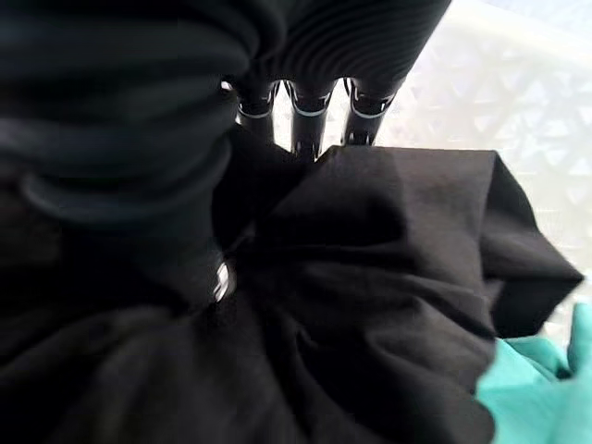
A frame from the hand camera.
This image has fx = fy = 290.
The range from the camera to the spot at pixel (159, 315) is 3.2 in.
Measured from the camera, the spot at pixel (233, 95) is 2.7 in away.
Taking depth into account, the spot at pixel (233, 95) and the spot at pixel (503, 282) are 4.5 in apart.
